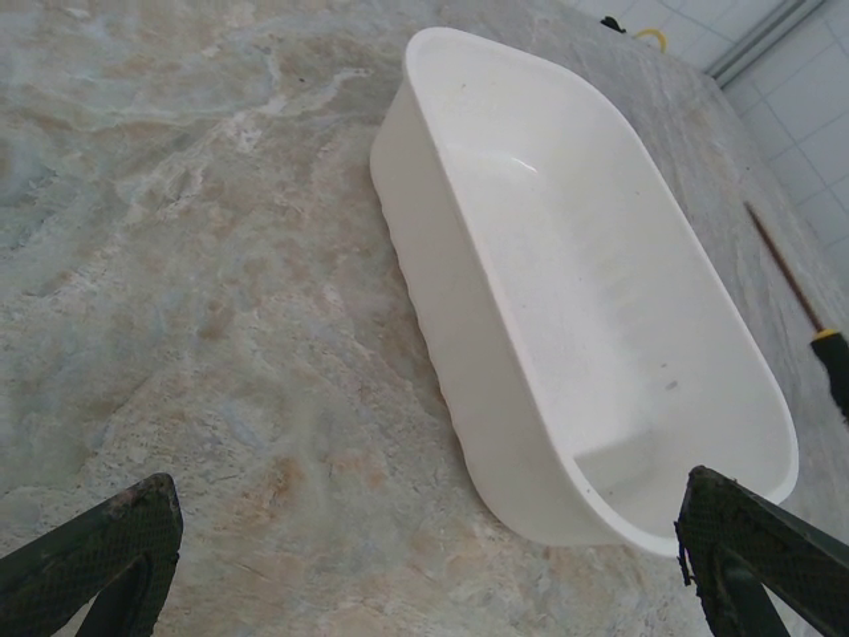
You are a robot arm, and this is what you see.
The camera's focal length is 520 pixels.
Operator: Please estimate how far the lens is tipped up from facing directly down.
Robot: 42 deg
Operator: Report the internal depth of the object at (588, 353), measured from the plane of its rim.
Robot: 6.3 cm
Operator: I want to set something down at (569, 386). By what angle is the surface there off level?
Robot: 1 deg
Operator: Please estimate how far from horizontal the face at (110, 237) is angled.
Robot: 0 deg
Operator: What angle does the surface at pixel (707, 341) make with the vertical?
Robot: 6 deg
